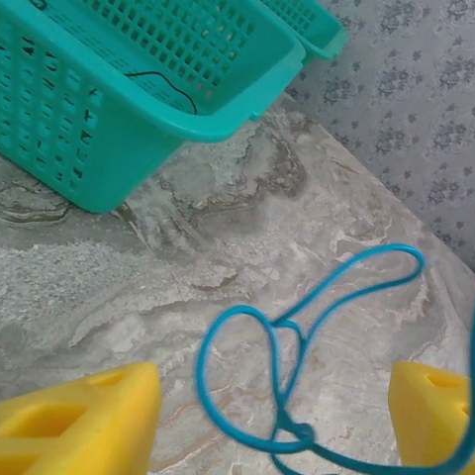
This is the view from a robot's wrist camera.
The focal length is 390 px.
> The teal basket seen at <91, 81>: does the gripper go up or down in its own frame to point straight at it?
up
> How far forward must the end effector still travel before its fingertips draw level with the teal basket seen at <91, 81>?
3.3 in
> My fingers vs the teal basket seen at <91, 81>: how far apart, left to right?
2.7 in to the left
